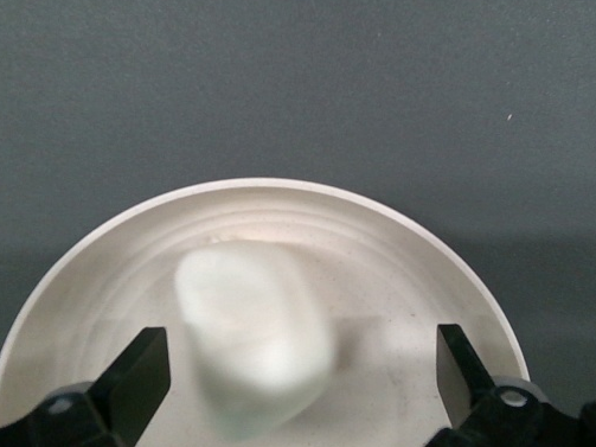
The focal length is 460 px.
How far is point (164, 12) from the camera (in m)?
0.176
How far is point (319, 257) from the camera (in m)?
0.180
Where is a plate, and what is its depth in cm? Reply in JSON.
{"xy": [389, 282], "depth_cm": 18.0}
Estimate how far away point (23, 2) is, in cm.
17.6
